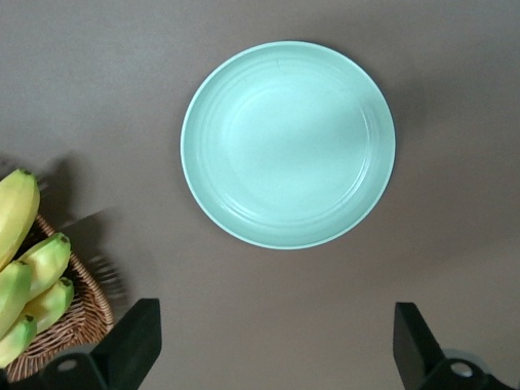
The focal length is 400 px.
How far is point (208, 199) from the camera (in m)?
0.384
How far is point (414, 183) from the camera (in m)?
0.416
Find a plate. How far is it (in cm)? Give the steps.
Position in the image: (288, 145)
Endpoints: (181, 145), (396, 145)
Size in the image = 396 - 181 = 215 px
Actual size ≈ 19.8 cm
Distance from the camera = focal length × actual size / size in the image = 400 × 19.8 / 215 = 36.8 cm
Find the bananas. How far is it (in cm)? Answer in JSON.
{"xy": [8, 264], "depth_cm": 33.0}
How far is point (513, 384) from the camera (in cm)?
51.4
